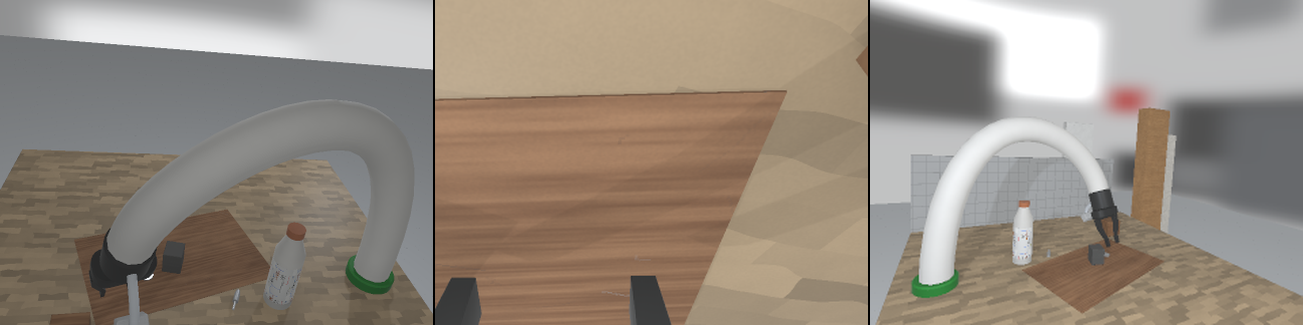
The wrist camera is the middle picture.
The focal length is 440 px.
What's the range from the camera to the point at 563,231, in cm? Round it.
About 11 centimeters from the camera.

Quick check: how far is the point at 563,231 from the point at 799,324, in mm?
About 109 millimeters.

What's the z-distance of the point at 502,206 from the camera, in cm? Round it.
10 centimeters, roughly.

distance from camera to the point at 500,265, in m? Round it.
0.12 meters.

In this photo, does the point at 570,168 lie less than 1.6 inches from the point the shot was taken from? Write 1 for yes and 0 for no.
0

